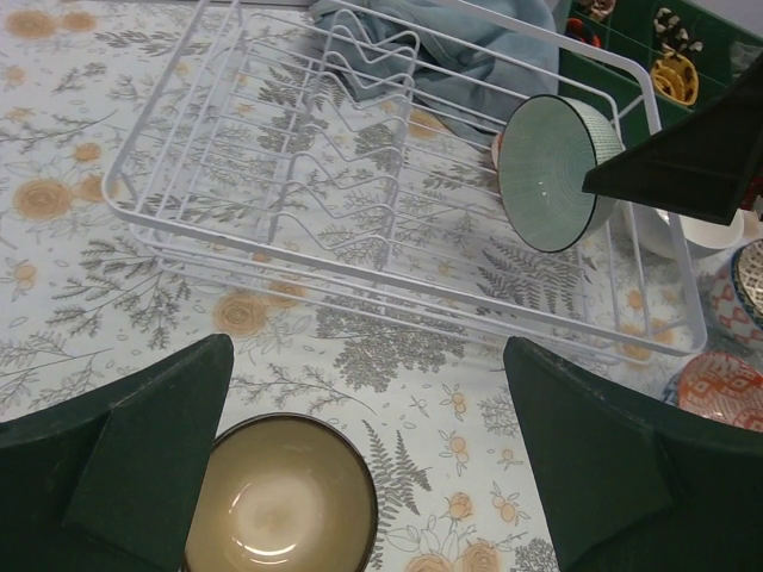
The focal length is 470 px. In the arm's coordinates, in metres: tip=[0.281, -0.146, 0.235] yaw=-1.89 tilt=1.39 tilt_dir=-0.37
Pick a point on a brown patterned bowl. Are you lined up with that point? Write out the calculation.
Brown patterned bowl: pixel (287, 499)
Going straight down, the gripper lands at: (297, 445)
Error right in the image ≈ 0.001 m
Error up in the image ≈ -0.029 m
Image right, in the arm's axes = (cos(yaw), sin(yaw)) = (cos(-1.89), sin(-1.89)) = (-0.314, -0.949)
Image up, in the arm's axes = (-sin(yaw), cos(yaw)) = (0.949, -0.314)
Move = error right × image right + error up × image up = 0.001 × (-0.314, -0.949) + (-0.029) × (0.949, -0.314) = (-0.028, 0.008) m
New position = tip + move = (0.281, -0.146) + (-0.028, 0.008) = (0.253, -0.138) m
Length of the move = √((-0.028)² + 0.008²) = 0.029 m
Lined up (within 0.02 m)? 0.029 ≥ 0.02, so no
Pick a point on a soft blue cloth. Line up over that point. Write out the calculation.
Soft blue cloth: pixel (451, 56)
Going straight down, the gripper lands at: (297, 445)
Error right in the image ≈ 0.125 m
Error up in the image ≈ 0.400 m
Image right, in the arm's axes = (cos(yaw), sin(yaw)) = (cos(-1.89), sin(-1.89)) = (-0.314, -0.949)
Image up, in the arm's axes = (-sin(yaw), cos(yaw)) = (0.949, -0.314)
Move = error right × image right + error up × image up = 0.125 × (-0.314, -0.949) + 0.400 × (0.949, -0.314) = (0.340, -0.244) m
New position = tip + move = (0.281, -0.146) + (0.340, -0.244) = (0.621, -0.390) m
Length of the move = √(0.340² + (-0.244)²) = 0.418 m
Lined up before the move (within 0.02 m)? 0.418 ≥ 0.02, so no
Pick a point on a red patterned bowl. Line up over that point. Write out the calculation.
Red patterned bowl: pixel (719, 387)
Going straight down, the gripper lands at: (297, 445)
Error right in the image ≈ 0.371 m
Error up in the image ≈ 0.070 m
Image right, in the arm's axes = (cos(yaw), sin(yaw)) = (cos(-1.89), sin(-1.89)) = (-0.314, -0.949)
Image up, in the arm's axes = (-sin(yaw), cos(yaw)) = (0.949, -0.314)
Move = error right × image right + error up × image up = 0.371 × (-0.314, -0.949) + 0.070 × (0.949, -0.314) = (-0.050, -0.374) m
New position = tip + move = (0.281, -0.146) + (-0.050, -0.374) = (0.231, -0.520) m
Length of the move = √((-0.050)² + (-0.374)²) = 0.377 m
Lined up before the move (within 0.02 m)? 0.377 ≥ 0.02, so no
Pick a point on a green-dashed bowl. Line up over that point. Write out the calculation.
Green-dashed bowl: pixel (557, 137)
Going straight down, the gripper lands at: (297, 445)
Error right in the image ≈ 0.160 m
Error up in the image ≈ 0.209 m
Image right, in the arm's axes = (cos(yaw), sin(yaw)) = (cos(-1.89), sin(-1.89)) = (-0.314, -0.949)
Image up, in the arm's axes = (-sin(yaw), cos(yaw)) = (0.949, -0.314)
Move = error right × image right + error up × image up = 0.160 × (-0.314, -0.949) + 0.209 × (0.949, -0.314) = (0.148, -0.217) m
New position = tip + move = (0.281, -0.146) + (0.148, -0.217) = (0.429, -0.363) m
Length of the move = √(0.148² + (-0.217)²) = 0.263 m
Lined up before the move (within 0.02 m)? 0.263 ≥ 0.02, so no
